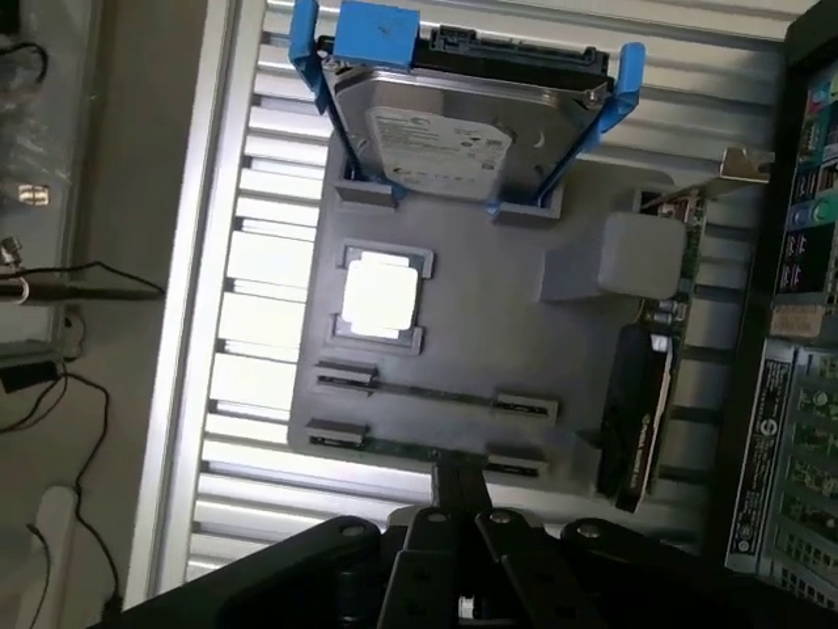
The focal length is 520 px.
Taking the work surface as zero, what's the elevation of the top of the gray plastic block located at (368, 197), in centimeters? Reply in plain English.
Measured up from the work surface, the highest point of the gray plastic block located at (368, 197) is at 4 cm.
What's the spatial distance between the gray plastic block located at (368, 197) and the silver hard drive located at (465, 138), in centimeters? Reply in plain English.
The segment joining the gray plastic block located at (368, 197) and the silver hard drive located at (465, 138) has a length of 10 cm.
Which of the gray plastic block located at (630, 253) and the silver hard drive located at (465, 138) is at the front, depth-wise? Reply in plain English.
Of the gray plastic block located at (630, 253) and the silver hard drive located at (465, 138), the lower depth value goes to the gray plastic block.
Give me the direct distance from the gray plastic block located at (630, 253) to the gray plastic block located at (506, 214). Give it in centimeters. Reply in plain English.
The vector from the gray plastic block located at (630, 253) to the gray plastic block located at (506, 214) has a length of 12 cm.
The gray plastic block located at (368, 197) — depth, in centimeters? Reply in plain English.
The camera is separated from the gray plastic block located at (368, 197) by 30 cm.
